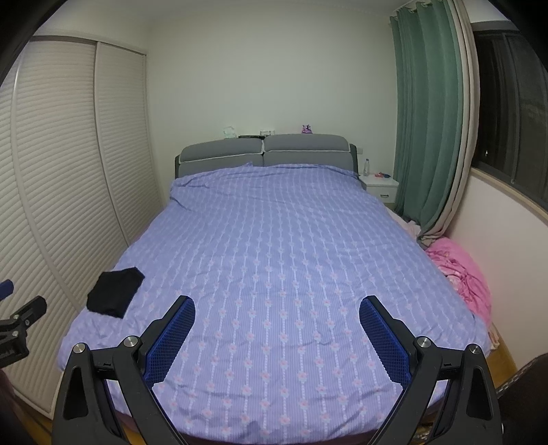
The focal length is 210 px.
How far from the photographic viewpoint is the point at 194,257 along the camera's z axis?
92.7 cm

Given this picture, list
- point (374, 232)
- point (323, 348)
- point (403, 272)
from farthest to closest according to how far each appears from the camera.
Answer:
1. point (374, 232)
2. point (403, 272)
3. point (323, 348)

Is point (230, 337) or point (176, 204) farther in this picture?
point (176, 204)

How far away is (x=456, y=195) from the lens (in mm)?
1193

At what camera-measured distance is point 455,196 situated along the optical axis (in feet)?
3.937

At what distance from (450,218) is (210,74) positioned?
8.982 feet

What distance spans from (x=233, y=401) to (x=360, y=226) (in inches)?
41.58

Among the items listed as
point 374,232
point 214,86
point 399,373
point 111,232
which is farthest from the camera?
point 214,86

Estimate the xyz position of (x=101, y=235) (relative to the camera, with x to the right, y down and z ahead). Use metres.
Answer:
(-1.485, 0.008, 1.317)

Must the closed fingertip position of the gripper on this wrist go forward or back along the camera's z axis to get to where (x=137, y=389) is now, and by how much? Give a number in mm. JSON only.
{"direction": "back", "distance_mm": 86}

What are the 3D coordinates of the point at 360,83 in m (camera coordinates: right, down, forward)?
(0.914, -1.674, 1.755)

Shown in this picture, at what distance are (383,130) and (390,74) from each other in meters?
0.745

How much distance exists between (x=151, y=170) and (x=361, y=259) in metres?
2.410

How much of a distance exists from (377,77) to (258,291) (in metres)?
2.497

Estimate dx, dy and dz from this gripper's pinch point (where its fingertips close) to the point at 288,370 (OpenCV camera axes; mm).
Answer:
(29, 347, 378)

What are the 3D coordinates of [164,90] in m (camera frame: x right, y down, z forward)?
(-1.308, -1.666, 1.747)

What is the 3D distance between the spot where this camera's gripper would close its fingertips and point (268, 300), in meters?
0.620

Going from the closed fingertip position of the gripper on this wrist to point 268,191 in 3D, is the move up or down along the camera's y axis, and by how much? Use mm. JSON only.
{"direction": "up", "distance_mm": 363}

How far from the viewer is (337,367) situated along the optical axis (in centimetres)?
50.2

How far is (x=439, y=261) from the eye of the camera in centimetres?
127.9

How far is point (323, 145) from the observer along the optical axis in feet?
6.449

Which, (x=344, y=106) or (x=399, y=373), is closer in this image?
(x=399, y=373)

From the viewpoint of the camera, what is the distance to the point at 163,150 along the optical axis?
6.850 feet

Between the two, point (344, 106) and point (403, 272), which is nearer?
point (403, 272)

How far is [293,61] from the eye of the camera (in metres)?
1.683

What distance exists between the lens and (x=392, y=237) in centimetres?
103.1

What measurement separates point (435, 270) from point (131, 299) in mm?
1354
